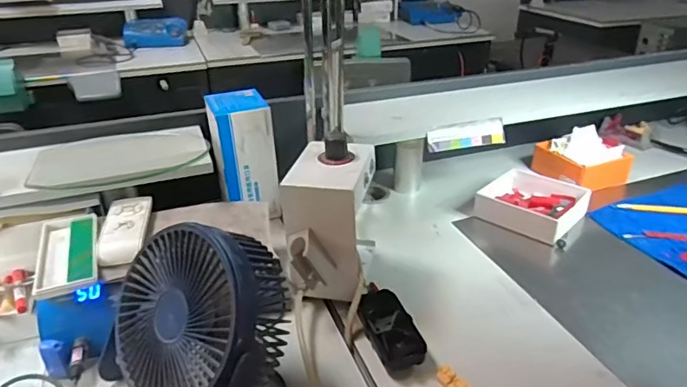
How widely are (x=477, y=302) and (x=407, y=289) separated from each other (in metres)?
0.090

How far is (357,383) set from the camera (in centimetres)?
52.6

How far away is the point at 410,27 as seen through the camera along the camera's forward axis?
2.137 m

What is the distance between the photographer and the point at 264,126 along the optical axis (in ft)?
2.393

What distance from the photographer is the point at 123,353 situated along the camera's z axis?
1.567 feet

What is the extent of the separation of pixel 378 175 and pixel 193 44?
1.268m

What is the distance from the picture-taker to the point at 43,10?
183.0 centimetres

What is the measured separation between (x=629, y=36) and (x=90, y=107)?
6.199 feet

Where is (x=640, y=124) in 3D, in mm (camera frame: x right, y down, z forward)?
(663, -154, 1123)

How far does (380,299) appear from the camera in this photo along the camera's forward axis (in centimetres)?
60.5

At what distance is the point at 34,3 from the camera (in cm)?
180.1

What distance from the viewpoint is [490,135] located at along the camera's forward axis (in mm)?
797

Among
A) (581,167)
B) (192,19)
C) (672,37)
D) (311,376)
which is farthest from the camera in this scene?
(192,19)

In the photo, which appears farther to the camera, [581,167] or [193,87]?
[193,87]

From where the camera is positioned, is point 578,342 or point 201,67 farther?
point 201,67

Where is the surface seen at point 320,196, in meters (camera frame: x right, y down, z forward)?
(-0.025, 0.003, 0.554)

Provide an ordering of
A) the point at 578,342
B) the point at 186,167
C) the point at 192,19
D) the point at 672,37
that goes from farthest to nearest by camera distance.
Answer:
the point at 192,19 > the point at 672,37 > the point at 186,167 > the point at 578,342

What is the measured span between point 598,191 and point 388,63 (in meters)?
0.984

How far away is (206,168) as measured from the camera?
685 mm

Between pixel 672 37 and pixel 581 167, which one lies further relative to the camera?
pixel 672 37

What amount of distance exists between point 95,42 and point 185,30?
1.048 ft

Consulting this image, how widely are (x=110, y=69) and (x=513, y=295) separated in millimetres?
1488

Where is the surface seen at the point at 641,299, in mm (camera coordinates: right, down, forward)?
(375, 134, 632)
